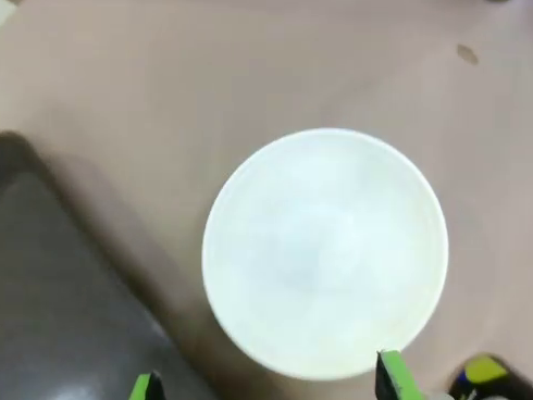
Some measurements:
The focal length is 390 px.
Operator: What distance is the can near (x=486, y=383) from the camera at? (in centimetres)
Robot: 18 cm
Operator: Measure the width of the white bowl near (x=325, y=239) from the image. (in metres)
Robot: 0.11 m
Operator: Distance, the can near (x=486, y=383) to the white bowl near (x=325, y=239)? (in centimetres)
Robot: 13 cm
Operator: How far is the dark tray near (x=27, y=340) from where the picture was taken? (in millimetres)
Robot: 228 mm
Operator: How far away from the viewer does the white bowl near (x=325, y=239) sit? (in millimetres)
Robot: 211 mm
